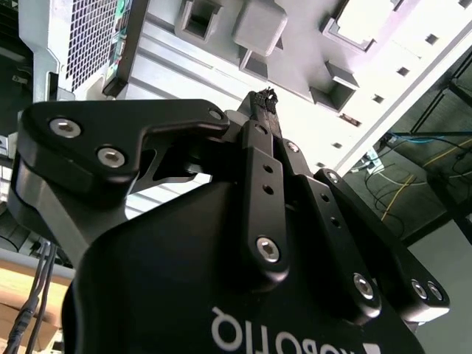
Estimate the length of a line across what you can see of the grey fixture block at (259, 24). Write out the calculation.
Real size ≈ 2.9 cm
Endpoints: (239, 14), (280, 34)
Apparent size = sqrt((280 - 239)^2 + (34 - 14)^2) = 46 px
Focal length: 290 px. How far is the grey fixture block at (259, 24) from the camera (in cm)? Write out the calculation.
Distance from the camera = focal length * real size / apparent size = 290 * 2.9 / 46 = 18.3 cm
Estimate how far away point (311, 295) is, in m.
0.078
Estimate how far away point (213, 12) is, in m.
0.273
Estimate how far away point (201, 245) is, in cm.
7.2
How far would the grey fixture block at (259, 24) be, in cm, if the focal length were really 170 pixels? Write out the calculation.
Distance from the camera = focal length * real size / apparent size = 170 * 2.9 / 46 = 10.7 cm
